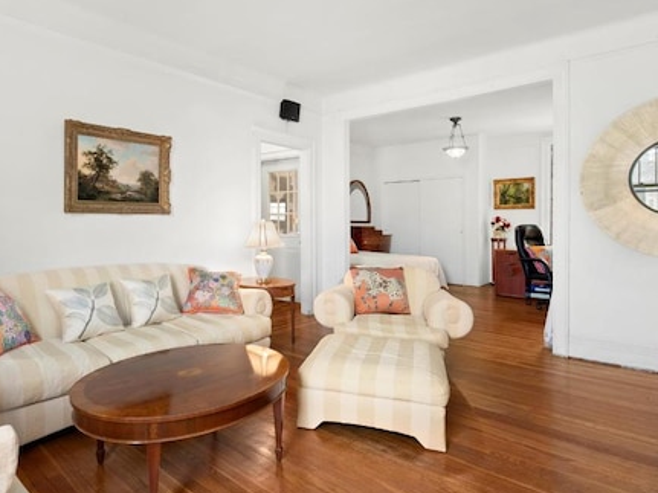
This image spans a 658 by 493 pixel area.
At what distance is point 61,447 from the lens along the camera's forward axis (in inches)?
86.9

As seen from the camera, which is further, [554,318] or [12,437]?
[554,318]

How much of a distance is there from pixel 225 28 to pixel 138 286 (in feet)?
7.13

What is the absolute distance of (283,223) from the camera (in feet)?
22.7

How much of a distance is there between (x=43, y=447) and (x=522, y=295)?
21.2ft

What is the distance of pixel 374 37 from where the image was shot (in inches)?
150

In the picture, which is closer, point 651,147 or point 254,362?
point 254,362

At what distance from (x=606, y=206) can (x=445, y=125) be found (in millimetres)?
3529

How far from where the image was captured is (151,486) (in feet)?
5.56

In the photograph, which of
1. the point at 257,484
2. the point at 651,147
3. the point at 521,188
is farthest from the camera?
the point at 521,188

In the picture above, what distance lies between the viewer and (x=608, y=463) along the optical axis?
2399mm

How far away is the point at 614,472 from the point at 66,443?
268 centimetres

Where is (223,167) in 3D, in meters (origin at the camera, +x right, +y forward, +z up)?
(-1.07, 4.30, 0.80)

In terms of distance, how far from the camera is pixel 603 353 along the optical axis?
4.06 m

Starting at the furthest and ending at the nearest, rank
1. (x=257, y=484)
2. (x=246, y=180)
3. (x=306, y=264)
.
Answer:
1. (x=306, y=264)
2. (x=246, y=180)
3. (x=257, y=484)

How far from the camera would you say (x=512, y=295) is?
7.10 metres

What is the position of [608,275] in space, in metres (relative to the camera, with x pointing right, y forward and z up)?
(2.24, 4.02, -0.22)

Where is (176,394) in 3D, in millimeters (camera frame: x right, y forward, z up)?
(-663, 1880, -633)

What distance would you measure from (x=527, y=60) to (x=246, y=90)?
8.70ft

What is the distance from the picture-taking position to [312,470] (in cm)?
215

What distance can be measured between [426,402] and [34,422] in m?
1.99

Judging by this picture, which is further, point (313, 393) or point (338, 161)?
point (338, 161)

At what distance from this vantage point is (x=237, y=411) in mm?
1876
